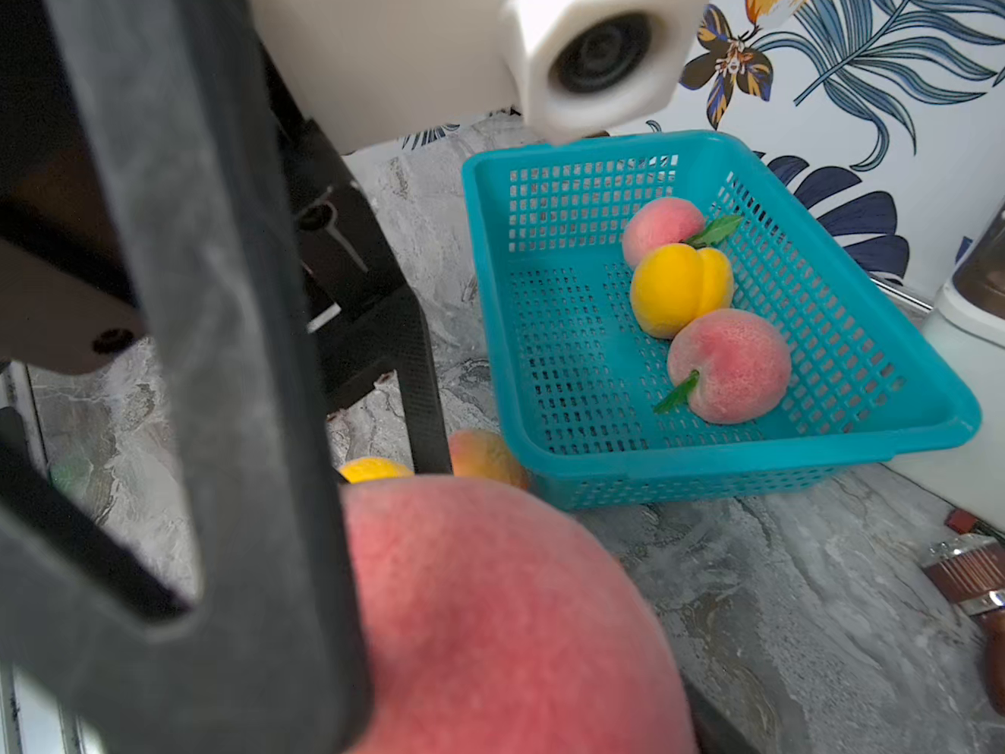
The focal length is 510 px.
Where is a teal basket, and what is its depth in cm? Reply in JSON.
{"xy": [877, 399], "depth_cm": 32.2}
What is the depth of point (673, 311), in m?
0.419
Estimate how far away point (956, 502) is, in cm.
34.1
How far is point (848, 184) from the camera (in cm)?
50.9
